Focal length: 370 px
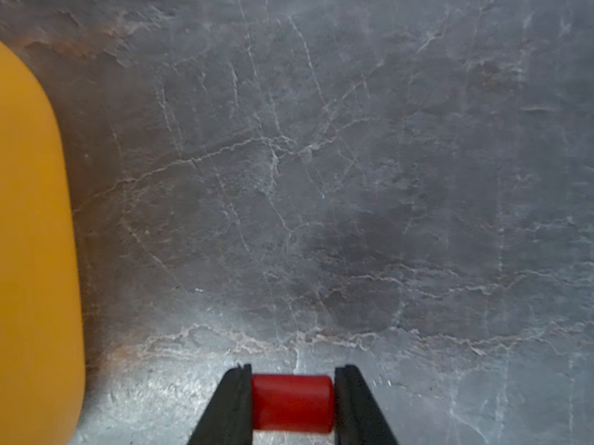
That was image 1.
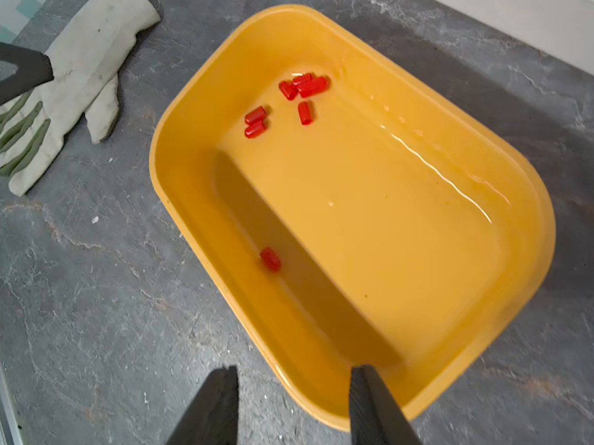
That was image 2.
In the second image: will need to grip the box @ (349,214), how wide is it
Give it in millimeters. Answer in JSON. {"value_mm": 164}
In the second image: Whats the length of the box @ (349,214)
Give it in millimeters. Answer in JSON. {"value_mm": 248}
